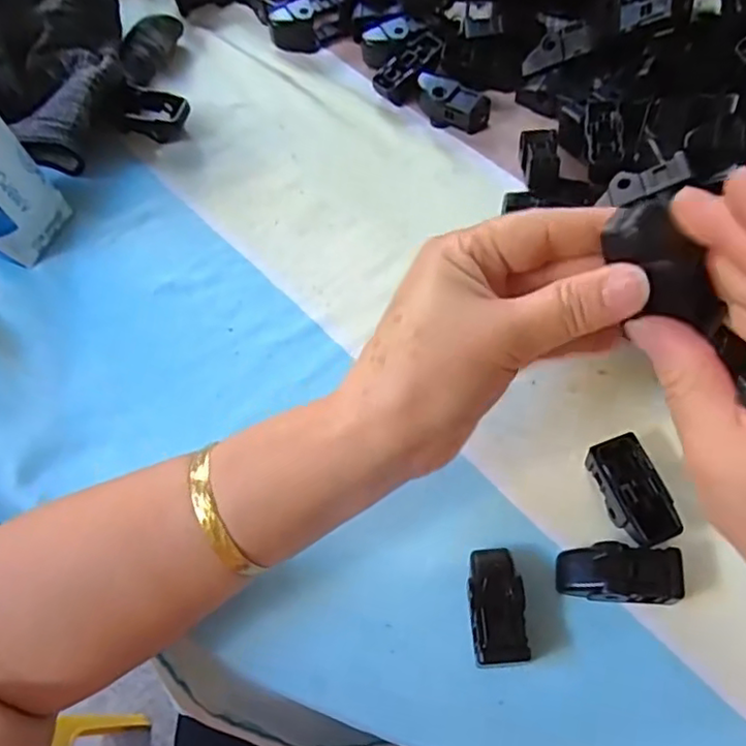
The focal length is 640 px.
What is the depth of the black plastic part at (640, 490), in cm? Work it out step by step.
Edge pixels: (606, 440), (659, 546)
Actual span ≈ 5.1 cm
Span in pixels = √((659 − 606)² + (546 − 440)²) = 119 px
Distance = focal length × actual span ÷ span in pixels = 640 × 5.1 ÷ 119 = 27.4 cm
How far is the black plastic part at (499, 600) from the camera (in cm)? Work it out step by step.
Edge pixels: (491, 549), (503, 665)
Actual span ≈ 4.9 cm
Span in pixels = √((503 − 491)² + (665 − 549)²) = 117 px
Distance = focal length × actual span ÷ span in pixels = 640 × 4.9 ÷ 117 = 26.8 cm
